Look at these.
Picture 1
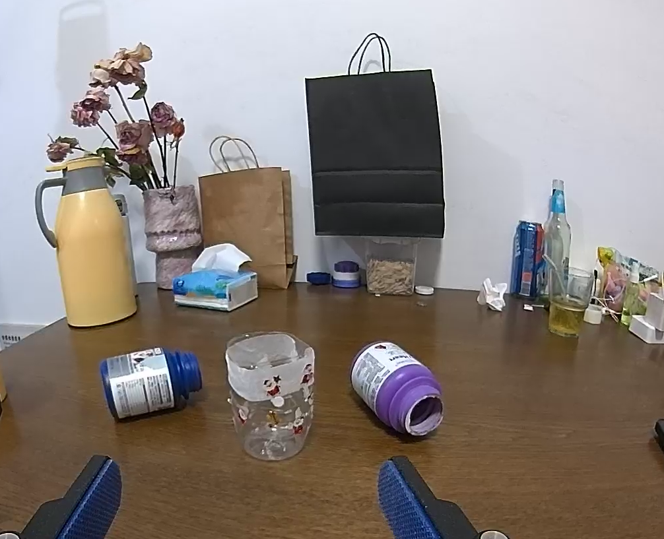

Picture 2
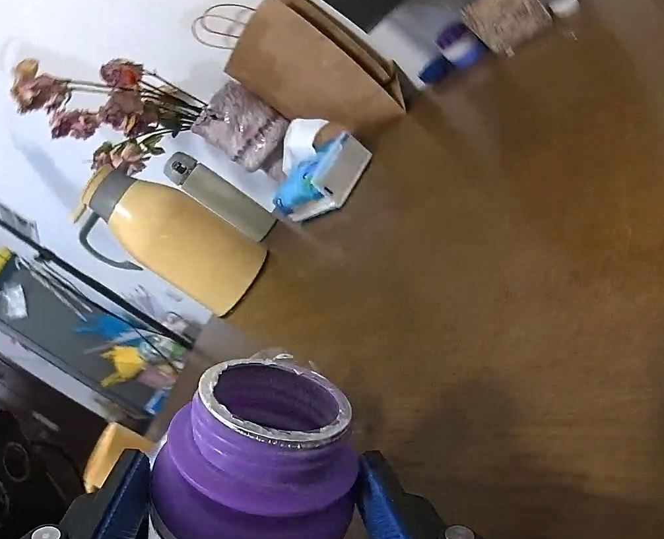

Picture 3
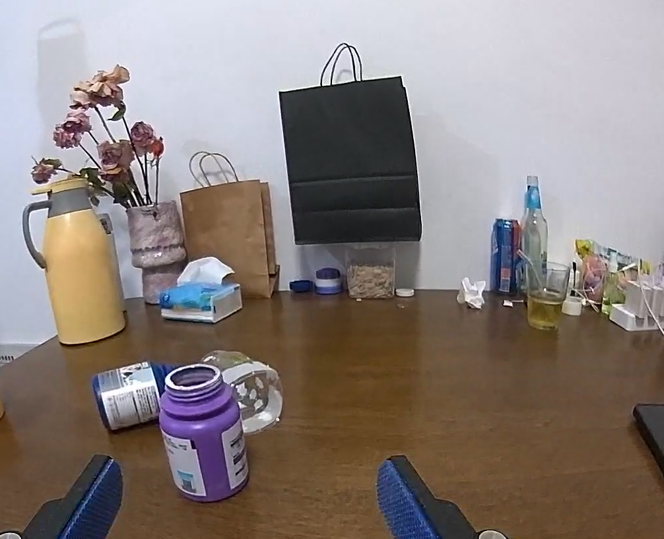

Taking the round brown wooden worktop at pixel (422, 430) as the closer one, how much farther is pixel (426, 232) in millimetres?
535
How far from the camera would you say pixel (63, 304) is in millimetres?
613
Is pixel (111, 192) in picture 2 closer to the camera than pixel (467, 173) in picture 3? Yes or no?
yes
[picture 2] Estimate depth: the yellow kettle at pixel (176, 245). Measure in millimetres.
577
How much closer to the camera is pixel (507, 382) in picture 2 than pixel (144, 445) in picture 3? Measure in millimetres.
168
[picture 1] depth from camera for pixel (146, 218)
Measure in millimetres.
844
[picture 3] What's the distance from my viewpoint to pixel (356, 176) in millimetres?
769
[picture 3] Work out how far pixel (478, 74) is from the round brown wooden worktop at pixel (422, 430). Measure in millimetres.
790
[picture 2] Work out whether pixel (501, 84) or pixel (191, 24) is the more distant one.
pixel (191, 24)
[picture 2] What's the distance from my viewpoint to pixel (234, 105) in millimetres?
655
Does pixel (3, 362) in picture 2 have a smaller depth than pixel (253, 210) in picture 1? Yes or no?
no
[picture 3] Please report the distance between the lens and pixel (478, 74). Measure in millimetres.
811
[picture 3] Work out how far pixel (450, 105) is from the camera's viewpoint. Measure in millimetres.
835
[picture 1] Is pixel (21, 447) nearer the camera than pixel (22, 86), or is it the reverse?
pixel (21, 447)
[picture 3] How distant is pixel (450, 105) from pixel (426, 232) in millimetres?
299
